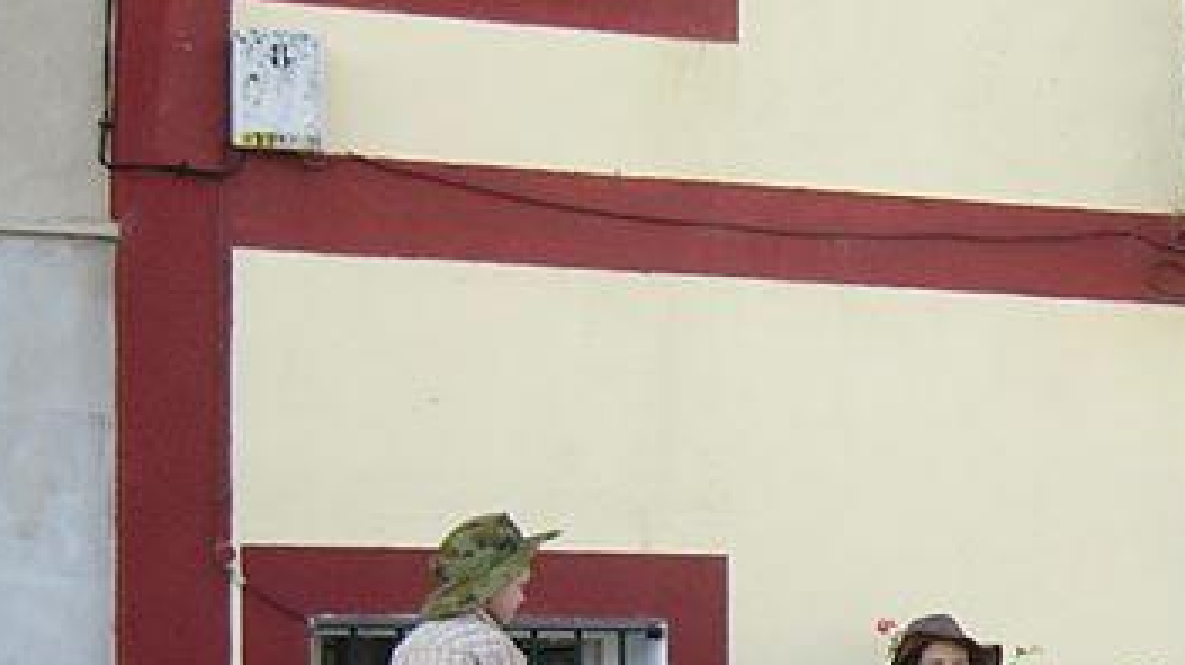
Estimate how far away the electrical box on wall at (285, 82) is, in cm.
798.0
